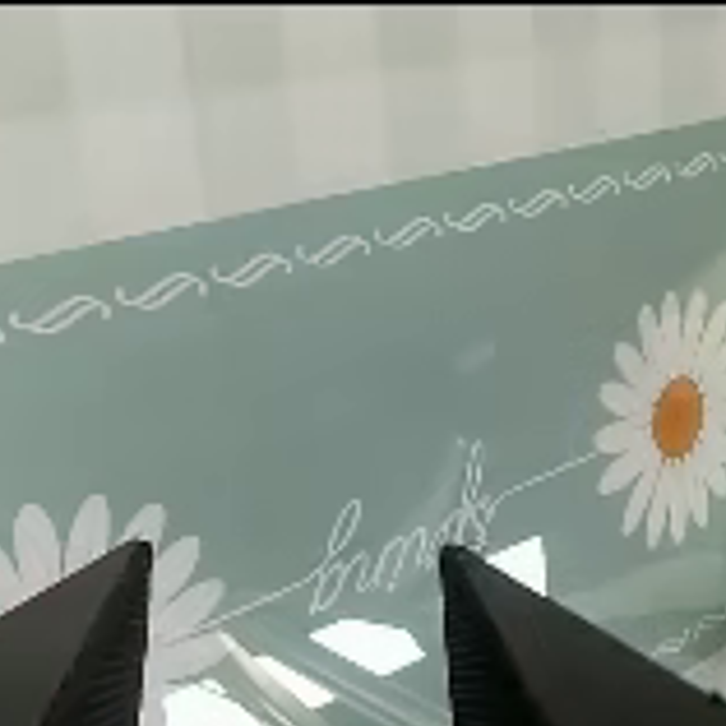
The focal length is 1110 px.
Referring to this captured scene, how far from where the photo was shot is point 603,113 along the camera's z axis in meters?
0.466

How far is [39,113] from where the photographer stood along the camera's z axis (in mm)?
316

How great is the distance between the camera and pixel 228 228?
360 millimetres

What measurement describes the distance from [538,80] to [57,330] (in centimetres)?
21.9

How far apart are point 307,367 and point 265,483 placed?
0.139ft

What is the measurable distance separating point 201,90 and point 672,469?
0.296 metres

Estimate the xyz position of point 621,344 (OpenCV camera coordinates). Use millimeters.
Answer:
(113, -8, 491)

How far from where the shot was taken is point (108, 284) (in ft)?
1.099

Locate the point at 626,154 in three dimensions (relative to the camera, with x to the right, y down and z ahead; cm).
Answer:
(11.1, -8.8, 47.8)

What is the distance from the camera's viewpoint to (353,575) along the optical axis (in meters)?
0.408

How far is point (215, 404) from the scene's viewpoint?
363mm

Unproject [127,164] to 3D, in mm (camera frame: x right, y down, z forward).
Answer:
(-71, -60, 335)

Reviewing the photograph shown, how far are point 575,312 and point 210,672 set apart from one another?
0.698 ft

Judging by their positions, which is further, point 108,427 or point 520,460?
point 520,460

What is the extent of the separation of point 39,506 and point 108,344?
53 millimetres

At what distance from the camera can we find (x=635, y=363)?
0.499 m

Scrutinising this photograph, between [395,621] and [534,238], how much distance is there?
0.161 meters

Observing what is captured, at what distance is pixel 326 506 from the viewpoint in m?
0.397

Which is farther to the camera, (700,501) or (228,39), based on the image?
(700,501)

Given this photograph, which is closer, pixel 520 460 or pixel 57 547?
pixel 57 547

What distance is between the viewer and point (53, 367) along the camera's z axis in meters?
0.326
